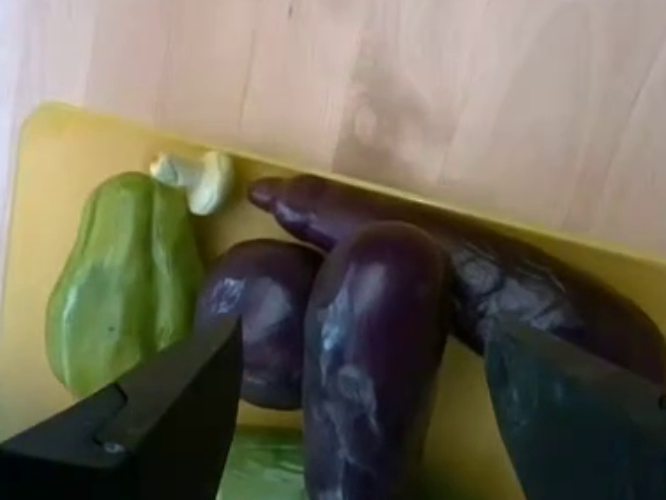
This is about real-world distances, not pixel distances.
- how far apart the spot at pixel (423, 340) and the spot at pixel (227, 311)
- 7.6 centimetres
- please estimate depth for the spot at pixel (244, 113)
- 25.4 centimetres
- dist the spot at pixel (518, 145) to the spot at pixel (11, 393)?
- 23.2 centimetres
